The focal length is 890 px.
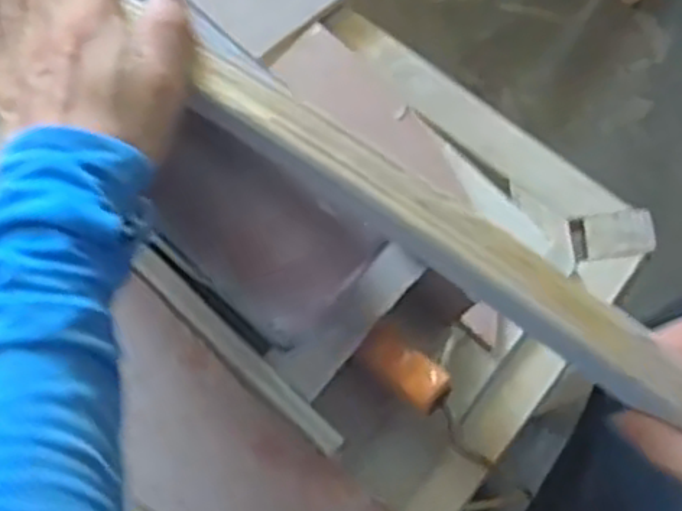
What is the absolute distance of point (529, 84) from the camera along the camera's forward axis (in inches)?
44.02

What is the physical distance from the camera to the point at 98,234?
37.0 cm

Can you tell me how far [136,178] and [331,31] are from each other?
34.8 cm

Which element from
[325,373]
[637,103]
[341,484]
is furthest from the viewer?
[637,103]

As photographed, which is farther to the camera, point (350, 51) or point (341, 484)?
point (350, 51)

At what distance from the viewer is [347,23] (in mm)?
713

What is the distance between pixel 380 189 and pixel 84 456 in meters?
0.179

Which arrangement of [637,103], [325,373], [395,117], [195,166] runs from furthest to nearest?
1. [637,103]
2. [395,117]
3. [325,373]
4. [195,166]

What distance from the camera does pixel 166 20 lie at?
41.9cm

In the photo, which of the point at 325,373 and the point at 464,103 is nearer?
the point at 325,373

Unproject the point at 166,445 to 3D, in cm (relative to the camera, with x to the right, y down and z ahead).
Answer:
(-12.1, 13.2, 61.1)

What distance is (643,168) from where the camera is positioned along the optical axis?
1.104 meters

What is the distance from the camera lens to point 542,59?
1128 mm

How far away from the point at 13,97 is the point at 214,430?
0.285 meters

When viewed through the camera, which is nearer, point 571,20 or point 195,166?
point 195,166

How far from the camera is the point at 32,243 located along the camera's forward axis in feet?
1.189

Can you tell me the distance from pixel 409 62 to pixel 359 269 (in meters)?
0.302

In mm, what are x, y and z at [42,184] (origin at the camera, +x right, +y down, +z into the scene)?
(-131, -31, 380)

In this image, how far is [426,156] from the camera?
67.4 centimetres

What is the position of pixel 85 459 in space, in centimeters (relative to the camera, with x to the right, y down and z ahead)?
(-9.9, 7.9, 33.8)

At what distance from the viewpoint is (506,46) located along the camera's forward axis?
3.682 ft

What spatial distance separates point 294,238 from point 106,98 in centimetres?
12.2

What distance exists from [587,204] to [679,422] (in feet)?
0.983
